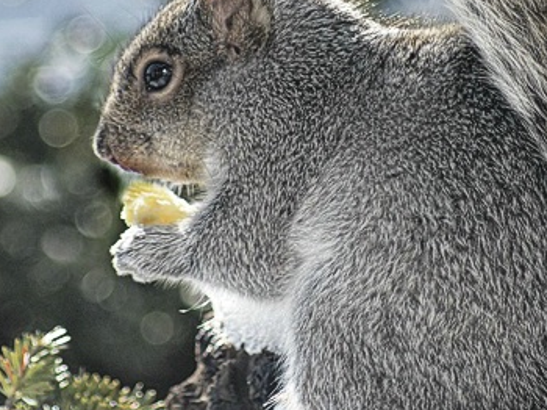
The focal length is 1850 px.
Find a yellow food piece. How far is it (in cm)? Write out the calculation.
Location: (152, 205)
Edges: (121, 199), (189, 212)
Size in pixels = sqrt((189 - 121)^2 + (212 - 199)^2) = 69 px
Actual size: about 2.4 cm
Depth = focal length * actual size / size in pixels = 1850 * 2.4 / 69 = 64.3 cm
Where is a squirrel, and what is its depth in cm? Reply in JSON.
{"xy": [496, 147], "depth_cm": 52.2}
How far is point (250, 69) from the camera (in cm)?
59.0
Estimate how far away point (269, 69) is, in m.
0.587
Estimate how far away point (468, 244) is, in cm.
51.0
